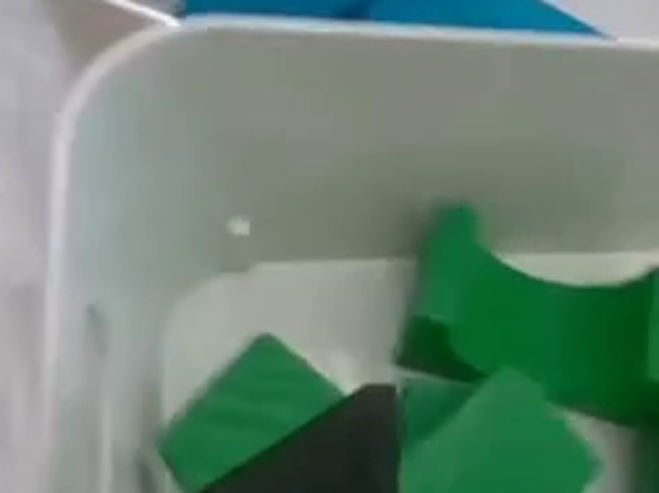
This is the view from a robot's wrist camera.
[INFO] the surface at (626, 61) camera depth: 16 cm
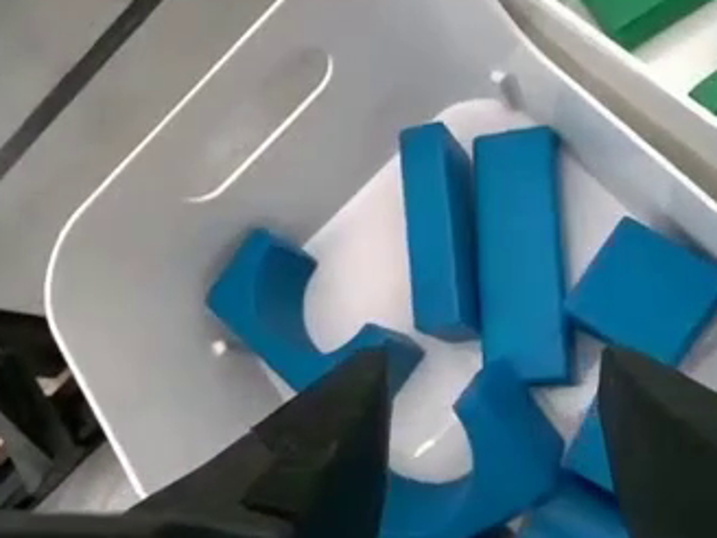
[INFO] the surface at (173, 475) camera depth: 17 cm
